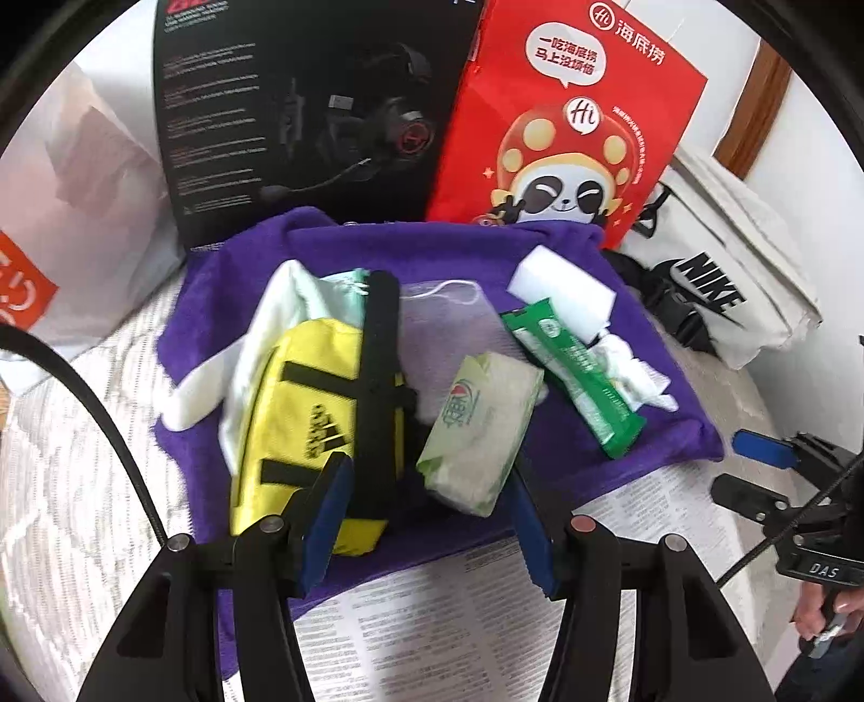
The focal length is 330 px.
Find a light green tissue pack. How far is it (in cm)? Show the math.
Pixel: (476, 426)
Edges: (439, 413), (519, 448)
Apparent size = √((519 - 439)² + (448 - 413)²) = 87 px
Physical size ≈ 2.8 cm
Depth = focal length × physical size / apparent size = 330 × 2.8 / 87 = 10.6 cm
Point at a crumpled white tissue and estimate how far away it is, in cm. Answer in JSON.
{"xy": [637, 372], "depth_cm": 20.6}
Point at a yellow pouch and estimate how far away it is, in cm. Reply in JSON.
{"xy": [302, 411], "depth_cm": 13.5}
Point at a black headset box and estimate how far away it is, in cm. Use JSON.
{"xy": [302, 108], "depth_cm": 14.9}
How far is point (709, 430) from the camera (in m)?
0.187
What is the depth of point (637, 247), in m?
0.305
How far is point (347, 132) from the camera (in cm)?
17.4
